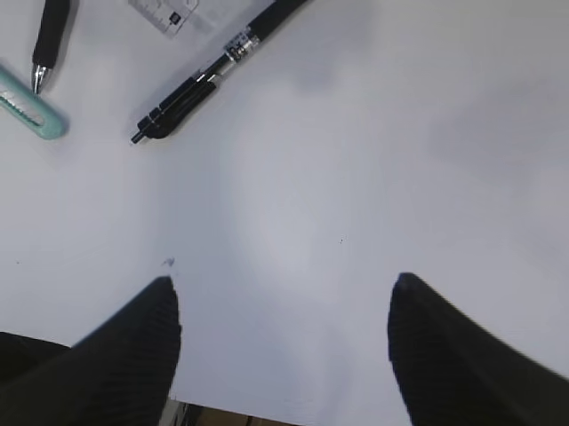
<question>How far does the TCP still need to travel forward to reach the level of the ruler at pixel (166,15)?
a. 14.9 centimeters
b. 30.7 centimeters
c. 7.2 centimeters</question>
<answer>a</answer>
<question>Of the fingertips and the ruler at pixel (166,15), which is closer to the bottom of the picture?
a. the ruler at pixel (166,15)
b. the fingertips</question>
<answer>b</answer>
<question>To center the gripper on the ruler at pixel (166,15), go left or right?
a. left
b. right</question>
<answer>a</answer>
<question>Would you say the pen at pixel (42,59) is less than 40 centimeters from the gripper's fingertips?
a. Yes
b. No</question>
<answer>a</answer>
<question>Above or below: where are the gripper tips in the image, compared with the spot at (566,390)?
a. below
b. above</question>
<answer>b</answer>
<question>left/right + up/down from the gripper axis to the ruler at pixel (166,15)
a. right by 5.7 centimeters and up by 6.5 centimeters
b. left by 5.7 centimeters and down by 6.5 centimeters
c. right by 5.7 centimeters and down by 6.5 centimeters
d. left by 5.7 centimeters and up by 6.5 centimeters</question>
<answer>d</answer>
